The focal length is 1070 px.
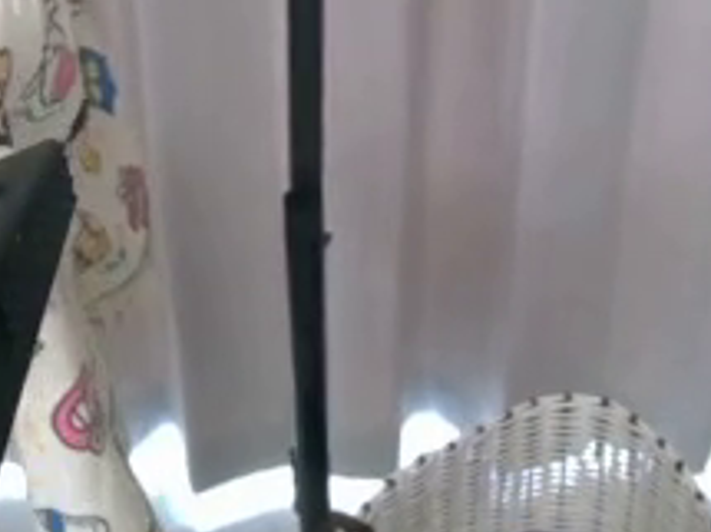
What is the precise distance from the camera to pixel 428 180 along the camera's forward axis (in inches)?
48.84

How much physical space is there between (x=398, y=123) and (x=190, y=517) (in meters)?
0.585

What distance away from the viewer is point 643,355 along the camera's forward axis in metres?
1.409

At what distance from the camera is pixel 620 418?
0.935 meters

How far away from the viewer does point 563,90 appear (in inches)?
46.14

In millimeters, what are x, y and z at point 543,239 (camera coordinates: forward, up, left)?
(1296, 32, -229)

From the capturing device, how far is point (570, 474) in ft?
3.144

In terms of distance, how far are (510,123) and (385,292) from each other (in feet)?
0.897

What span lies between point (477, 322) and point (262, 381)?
290 millimetres

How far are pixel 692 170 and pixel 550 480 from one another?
18.42 inches

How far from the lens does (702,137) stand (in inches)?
47.66

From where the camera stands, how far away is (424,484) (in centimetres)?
91.1

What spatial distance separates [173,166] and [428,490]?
507 millimetres

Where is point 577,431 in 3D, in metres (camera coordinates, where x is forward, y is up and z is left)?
(0.943, -0.145, -0.194)

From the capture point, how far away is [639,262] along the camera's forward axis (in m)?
1.320

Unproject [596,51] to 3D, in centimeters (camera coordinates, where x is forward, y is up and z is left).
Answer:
(114.4, 23.4, -26.2)

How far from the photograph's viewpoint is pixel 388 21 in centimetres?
111.5
